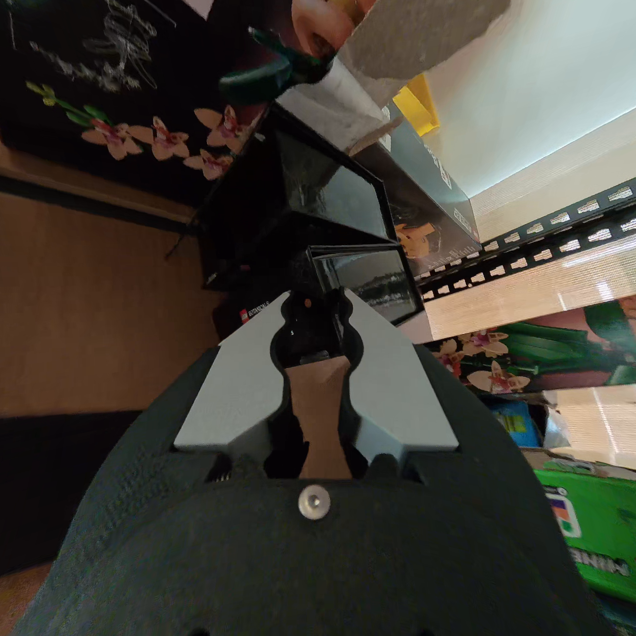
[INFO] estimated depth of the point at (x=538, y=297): 41.4 cm.
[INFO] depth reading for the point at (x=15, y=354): 15.2 cm.
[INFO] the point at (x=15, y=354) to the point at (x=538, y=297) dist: 58.0 cm.
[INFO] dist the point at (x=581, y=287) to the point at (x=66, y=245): 57.9 cm.
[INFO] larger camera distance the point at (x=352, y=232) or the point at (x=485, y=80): The point at (x=485, y=80).
